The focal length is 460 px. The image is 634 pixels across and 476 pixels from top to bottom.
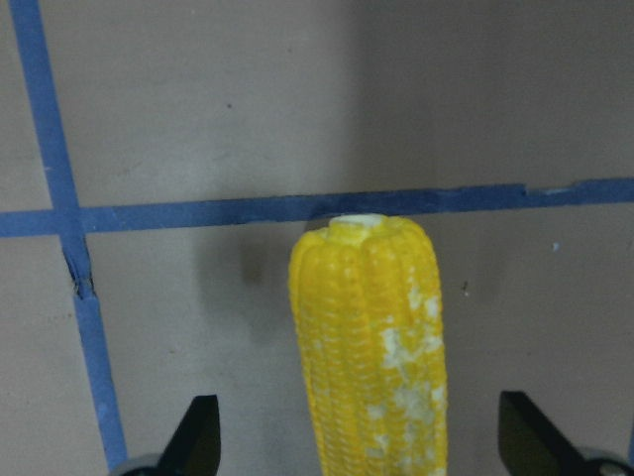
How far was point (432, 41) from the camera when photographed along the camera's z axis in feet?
0.528

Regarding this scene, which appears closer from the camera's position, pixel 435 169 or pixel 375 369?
pixel 375 369

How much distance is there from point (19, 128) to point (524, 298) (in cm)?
20.5

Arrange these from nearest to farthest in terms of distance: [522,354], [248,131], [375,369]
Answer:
[375,369], [248,131], [522,354]

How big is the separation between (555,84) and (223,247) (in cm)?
13.8

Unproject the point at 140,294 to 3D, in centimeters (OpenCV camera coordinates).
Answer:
(-7.3, 2.3, 18.4)

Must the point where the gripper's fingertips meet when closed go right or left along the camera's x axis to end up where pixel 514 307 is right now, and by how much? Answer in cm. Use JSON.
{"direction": "right", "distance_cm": 6.9}

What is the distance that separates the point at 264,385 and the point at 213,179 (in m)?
0.090

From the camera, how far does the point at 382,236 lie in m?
0.145

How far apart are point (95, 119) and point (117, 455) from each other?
14.7 centimetres

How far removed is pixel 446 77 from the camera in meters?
0.164

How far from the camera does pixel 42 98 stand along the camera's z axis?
162 mm

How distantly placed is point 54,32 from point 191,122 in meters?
0.053

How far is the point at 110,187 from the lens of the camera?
0.562 ft

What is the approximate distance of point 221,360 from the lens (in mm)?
193

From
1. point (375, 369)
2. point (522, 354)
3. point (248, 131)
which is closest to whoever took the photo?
point (375, 369)

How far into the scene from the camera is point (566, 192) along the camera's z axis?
178 millimetres

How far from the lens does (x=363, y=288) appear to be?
14.2cm

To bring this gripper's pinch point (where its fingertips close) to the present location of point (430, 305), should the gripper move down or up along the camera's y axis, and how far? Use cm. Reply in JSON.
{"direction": "up", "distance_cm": 3.7}

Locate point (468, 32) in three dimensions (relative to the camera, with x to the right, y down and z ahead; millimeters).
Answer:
(51, -72, 160)

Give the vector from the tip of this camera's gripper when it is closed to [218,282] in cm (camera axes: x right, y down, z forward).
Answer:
(-5.3, -4.0, 2.3)

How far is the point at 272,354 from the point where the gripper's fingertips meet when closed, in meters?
0.047

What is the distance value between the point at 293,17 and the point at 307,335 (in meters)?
0.108

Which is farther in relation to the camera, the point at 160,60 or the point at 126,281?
the point at 126,281

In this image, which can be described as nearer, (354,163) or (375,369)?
(375,369)

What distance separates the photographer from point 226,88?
0.163 metres

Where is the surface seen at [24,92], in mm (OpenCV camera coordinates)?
(-105, -51, 161)
